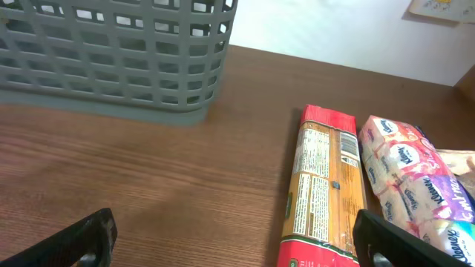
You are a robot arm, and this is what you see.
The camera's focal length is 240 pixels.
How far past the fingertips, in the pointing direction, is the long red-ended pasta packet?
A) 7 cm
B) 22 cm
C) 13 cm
C) 13 cm
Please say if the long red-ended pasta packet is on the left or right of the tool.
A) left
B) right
B) right
